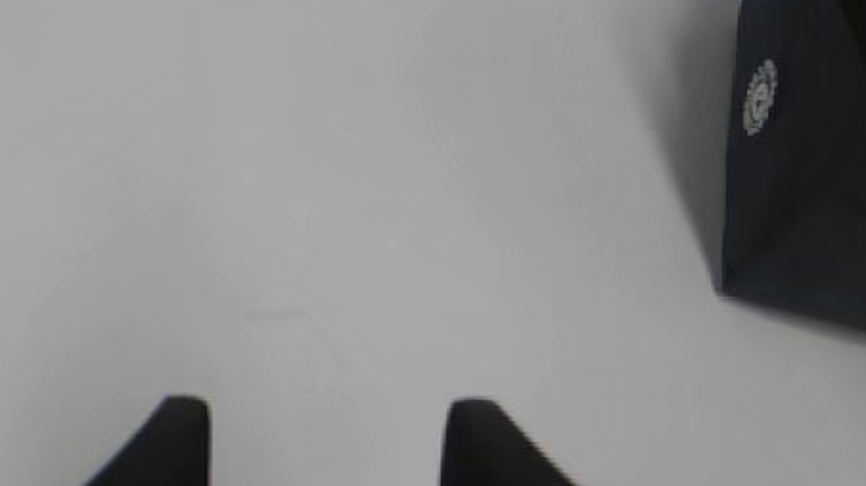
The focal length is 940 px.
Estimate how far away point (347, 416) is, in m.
0.378
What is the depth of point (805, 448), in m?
0.370
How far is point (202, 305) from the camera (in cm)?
41.5
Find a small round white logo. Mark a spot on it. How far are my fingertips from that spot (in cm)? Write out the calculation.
Where the fingertips would meet: pixel (327, 468), depth ≈ 12.0 cm
Small round white logo: pixel (759, 94), depth ≈ 42.2 cm
Ahead = object depth - fingertip depth = 42.2 - 12.0 = 30.2 cm
Right of the fingertips ≈ 19.9 cm
Down from the fingertips ≈ -7.8 cm
Total distance = sqrt(ahead^2 + right^2 + down^2) = sqrt(30.2^2 + 19.9^2 + (-7.8)^2) = 37.0 cm
